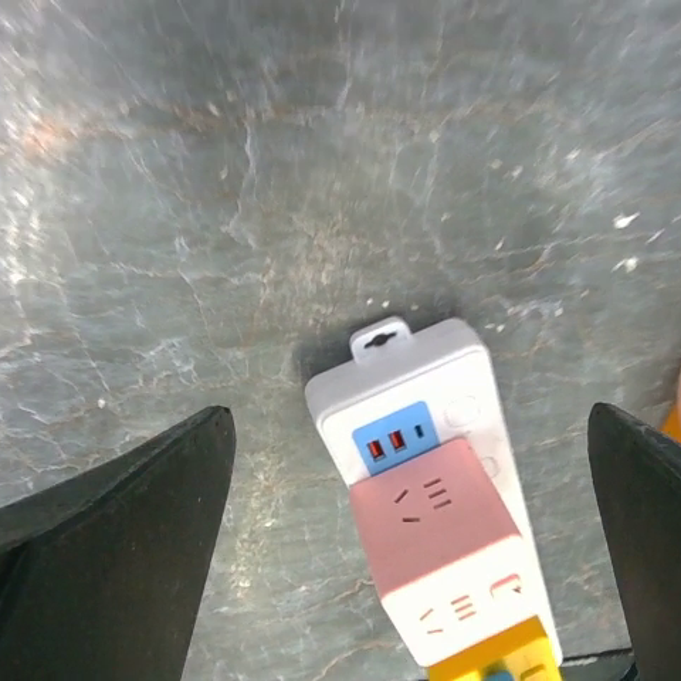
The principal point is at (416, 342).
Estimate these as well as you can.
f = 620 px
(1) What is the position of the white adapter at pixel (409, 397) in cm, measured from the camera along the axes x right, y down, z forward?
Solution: (-0.3, 2.3, 25.6)
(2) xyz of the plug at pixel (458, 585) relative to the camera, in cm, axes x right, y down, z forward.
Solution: (1.6, 9.3, 23.5)
